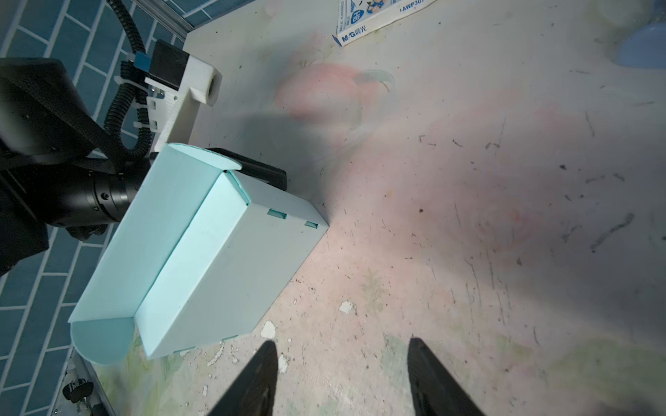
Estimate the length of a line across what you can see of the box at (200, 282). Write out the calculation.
Physical size ≈ 14.8 cm
Endpoints: (115, 234), (261, 316)
Apparent size = √((261 − 115)² + (316 − 234)²) = 167 px
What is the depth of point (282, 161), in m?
0.302
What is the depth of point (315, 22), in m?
0.323
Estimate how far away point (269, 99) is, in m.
0.343
